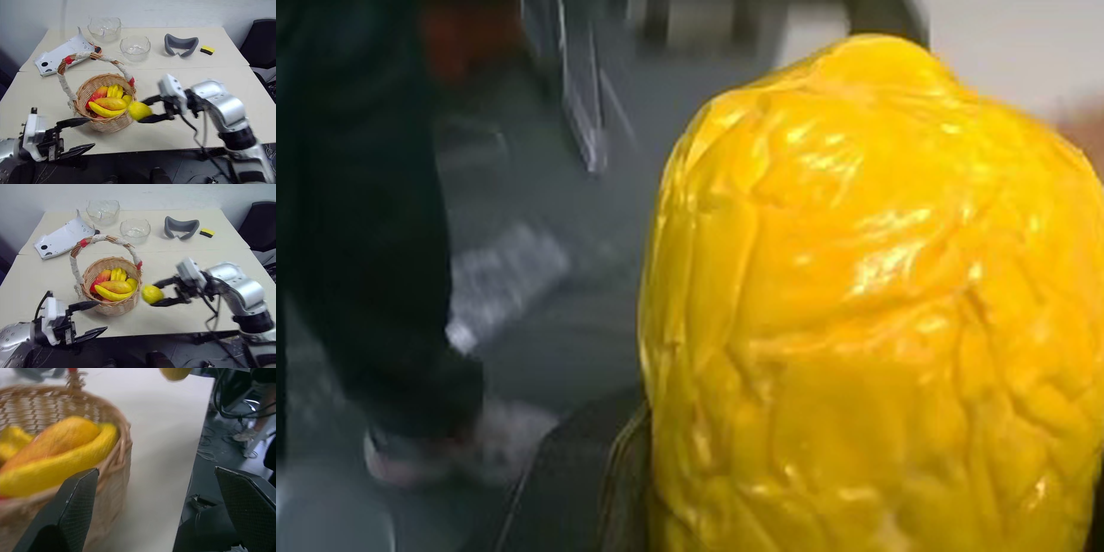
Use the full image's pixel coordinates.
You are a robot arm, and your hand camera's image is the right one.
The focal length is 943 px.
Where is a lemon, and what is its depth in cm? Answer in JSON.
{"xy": [862, 470], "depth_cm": 6.8}
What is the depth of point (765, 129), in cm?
7.7
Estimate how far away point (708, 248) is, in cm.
7.4
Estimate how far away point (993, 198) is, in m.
0.073
